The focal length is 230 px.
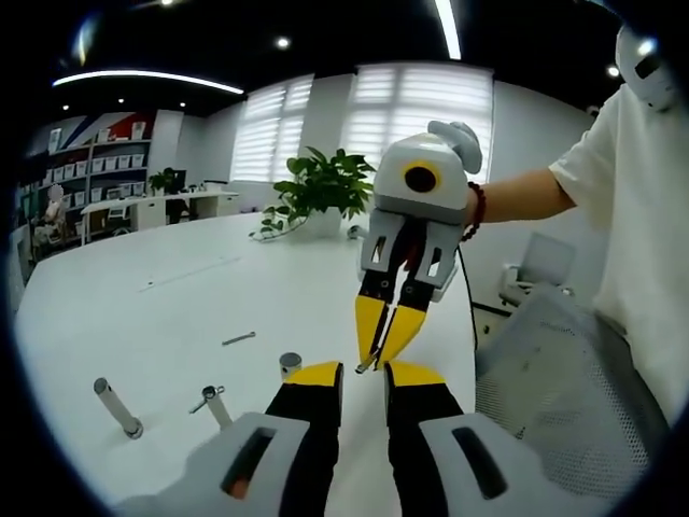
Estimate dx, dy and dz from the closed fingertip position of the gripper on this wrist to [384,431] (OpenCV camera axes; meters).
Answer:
(0.021, 0.105, 0.062)

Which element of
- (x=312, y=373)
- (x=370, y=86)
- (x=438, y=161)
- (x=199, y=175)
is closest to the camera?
(x=312, y=373)

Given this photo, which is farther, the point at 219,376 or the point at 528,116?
the point at 528,116

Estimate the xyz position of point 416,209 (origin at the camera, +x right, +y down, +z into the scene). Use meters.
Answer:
(0.045, -0.043, 0.174)

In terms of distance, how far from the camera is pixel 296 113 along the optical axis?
2795mm

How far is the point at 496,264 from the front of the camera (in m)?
2.011

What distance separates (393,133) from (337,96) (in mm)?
1004

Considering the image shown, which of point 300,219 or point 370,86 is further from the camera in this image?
point 370,86

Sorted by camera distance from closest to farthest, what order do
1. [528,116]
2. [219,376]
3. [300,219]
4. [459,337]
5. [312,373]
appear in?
1. [312,373]
2. [219,376]
3. [459,337]
4. [300,219]
5. [528,116]

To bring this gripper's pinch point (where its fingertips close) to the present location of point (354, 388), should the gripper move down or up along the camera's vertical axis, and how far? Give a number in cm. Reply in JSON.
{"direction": "down", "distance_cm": 8.2}

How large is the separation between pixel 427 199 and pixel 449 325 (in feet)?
0.993

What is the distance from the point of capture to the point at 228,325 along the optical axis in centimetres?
28.6

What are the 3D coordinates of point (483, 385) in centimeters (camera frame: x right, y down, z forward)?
(17.5, 17.2, 25.5)

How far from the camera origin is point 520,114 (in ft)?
5.051

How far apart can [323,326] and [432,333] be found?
0.593ft

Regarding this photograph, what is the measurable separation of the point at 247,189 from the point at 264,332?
150.89 inches

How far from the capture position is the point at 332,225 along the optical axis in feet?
2.928

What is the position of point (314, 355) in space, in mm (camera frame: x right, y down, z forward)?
(-58, 119, 272)

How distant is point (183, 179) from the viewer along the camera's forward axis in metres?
2.597

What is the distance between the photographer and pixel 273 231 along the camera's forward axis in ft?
2.707

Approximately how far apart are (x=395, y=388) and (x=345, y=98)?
3.188 m

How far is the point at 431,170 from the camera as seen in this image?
14.0 cm

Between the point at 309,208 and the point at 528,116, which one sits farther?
the point at 528,116

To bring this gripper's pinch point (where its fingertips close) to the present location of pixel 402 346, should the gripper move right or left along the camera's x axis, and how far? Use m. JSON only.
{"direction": "right", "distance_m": 0.023}

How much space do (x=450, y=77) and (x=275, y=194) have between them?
9.481ft

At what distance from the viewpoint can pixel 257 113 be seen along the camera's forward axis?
122.46 inches

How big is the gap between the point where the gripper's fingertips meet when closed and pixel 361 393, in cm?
13.8
